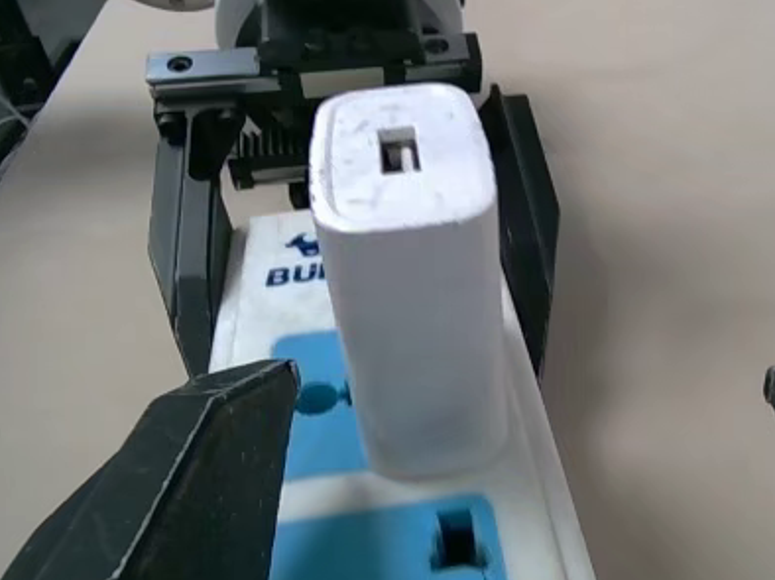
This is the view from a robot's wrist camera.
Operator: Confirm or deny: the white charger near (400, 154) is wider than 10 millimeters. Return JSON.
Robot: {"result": true}
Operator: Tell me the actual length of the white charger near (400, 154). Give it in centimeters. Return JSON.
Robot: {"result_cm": 5.8}
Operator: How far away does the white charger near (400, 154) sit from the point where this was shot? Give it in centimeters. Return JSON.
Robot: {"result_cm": 10.7}
